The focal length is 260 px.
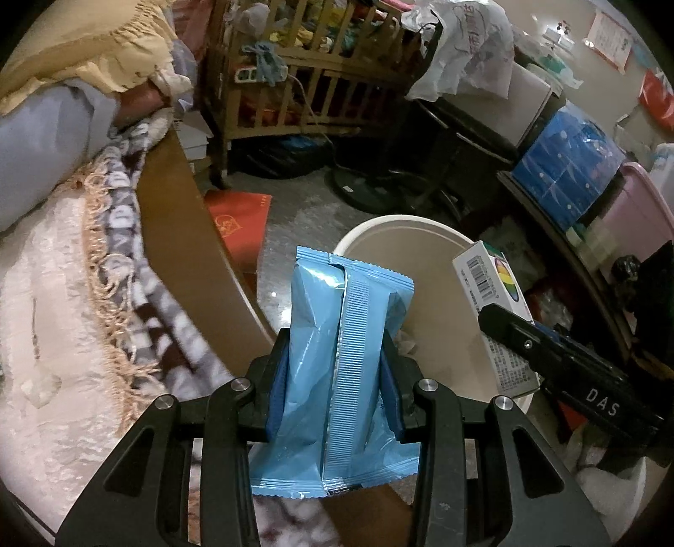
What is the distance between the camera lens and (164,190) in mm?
220

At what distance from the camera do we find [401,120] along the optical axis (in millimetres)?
851

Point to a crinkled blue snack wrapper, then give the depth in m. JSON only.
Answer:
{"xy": [337, 370], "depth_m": 0.093}

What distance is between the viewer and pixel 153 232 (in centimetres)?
18.9

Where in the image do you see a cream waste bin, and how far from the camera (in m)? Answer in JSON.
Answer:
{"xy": [405, 223], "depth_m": 0.290}

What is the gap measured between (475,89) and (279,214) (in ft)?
2.874

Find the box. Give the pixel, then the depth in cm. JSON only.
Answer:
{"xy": [499, 299], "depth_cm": 13.4}

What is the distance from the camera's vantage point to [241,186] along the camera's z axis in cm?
91.4

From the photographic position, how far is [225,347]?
155 millimetres

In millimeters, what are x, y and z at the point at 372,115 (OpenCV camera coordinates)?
(174, -706, 989)

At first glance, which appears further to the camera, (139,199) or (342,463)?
(139,199)

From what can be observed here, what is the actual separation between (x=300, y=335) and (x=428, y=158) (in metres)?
1.313

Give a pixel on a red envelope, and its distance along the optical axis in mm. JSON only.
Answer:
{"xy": [240, 219], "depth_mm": 685}

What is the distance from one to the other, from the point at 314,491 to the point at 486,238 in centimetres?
96.8

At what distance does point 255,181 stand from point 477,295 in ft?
3.218

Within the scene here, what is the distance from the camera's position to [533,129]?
2.091 feet

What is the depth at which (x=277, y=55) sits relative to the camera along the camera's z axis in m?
0.555

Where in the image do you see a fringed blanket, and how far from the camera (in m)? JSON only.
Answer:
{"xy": [114, 261], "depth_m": 0.146}

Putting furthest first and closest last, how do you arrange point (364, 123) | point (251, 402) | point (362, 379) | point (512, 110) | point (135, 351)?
point (364, 123)
point (512, 110)
point (135, 351)
point (362, 379)
point (251, 402)

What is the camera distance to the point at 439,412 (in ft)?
0.208

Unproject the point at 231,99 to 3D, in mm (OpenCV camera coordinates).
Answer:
(-318, -550, 631)

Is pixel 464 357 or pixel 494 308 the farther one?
pixel 464 357
